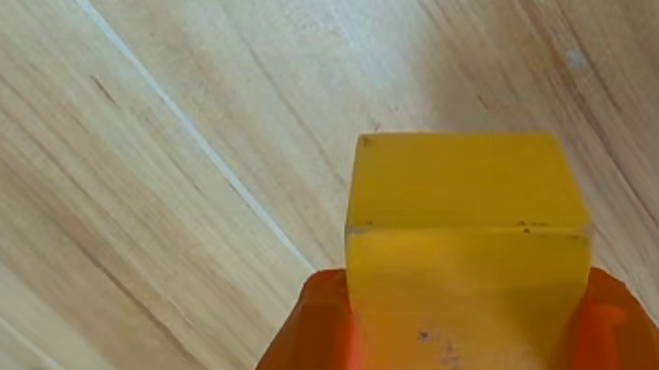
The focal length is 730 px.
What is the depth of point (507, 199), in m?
0.12
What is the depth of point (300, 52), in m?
0.19
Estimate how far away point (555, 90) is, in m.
0.19
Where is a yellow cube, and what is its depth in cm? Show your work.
Pixel: (466, 227)
Endpoints: (349, 271), (587, 271)
Span in the image = 587 - 349 = 238 px
True span ≈ 4.0 cm
Depth = focal length × true span / span in the image = 730 × 4.0 / 238 = 12.3 cm
